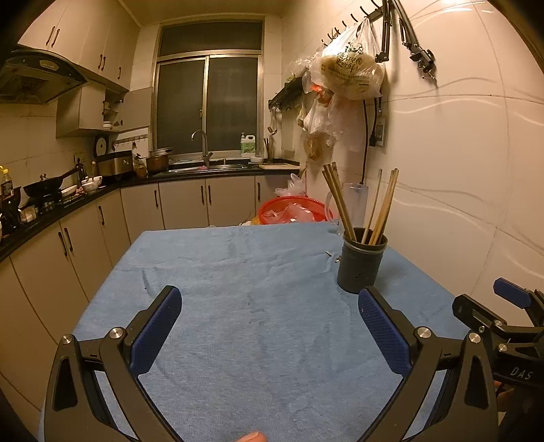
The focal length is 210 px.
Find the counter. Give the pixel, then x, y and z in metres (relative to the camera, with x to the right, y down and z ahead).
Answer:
(237, 272), at (-0.065, 0.090, 0.403)

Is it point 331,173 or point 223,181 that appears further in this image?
point 223,181

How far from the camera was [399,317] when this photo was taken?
73mm

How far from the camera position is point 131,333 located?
0.201 feet

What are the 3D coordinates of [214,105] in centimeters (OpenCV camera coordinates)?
(-56.7, -121.7, 179.2)

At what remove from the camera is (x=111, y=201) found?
45.59 inches

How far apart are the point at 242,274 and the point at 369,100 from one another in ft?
2.482

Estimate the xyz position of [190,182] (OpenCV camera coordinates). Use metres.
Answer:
(-0.584, -0.322, 1.414)

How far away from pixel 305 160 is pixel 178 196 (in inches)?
37.60

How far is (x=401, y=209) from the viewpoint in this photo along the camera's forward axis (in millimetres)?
583

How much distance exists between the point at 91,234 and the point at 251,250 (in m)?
1.114

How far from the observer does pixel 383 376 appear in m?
0.177

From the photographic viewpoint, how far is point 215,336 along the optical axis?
9.76 inches

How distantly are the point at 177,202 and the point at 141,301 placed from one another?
1285 mm

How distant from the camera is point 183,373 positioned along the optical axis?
0.185 m

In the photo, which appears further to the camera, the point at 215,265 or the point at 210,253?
the point at 210,253

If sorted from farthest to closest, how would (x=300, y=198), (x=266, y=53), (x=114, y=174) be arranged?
(x=266, y=53) → (x=114, y=174) → (x=300, y=198)

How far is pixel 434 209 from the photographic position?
44.7cm
